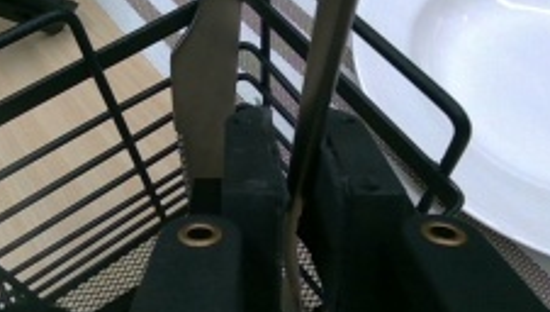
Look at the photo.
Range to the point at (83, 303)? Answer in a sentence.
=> In this image, the depth of the point at (83, 303) is roughly 22.2 cm.
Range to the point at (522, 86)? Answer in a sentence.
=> In this image, the depth of the point at (522, 86) is roughly 27.5 cm.
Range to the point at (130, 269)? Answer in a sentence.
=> In this image, the depth of the point at (130, 269) is roughly 23.1 cm.
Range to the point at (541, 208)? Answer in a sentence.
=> In this image, the depth of the point at (541, 208) is roughly 21.7 cm.
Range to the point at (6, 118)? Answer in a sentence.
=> In this image, the depth of the point at (6, 118) is roughly 11.9 cm.
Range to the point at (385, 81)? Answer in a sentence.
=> In this image, the depth of the point at (385, 81) is roughly 24.4 cm.
